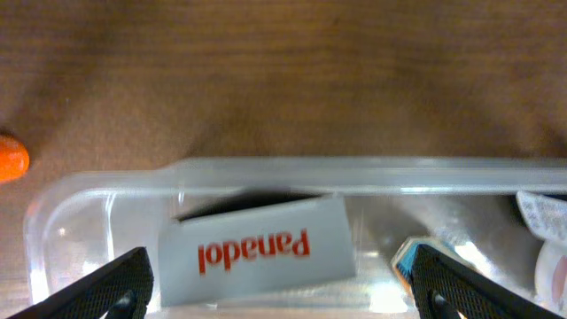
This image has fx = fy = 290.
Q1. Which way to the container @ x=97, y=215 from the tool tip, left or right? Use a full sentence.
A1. Horizontally, the container @ x=97, y=215 is offset from the gripper to the left.

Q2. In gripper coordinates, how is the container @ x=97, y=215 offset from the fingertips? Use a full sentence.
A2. The fingertips will meet the container @ x=97, y=215 after a gripper-frame move of 126 mm to the left, 47 mm down and 86 mm forward.

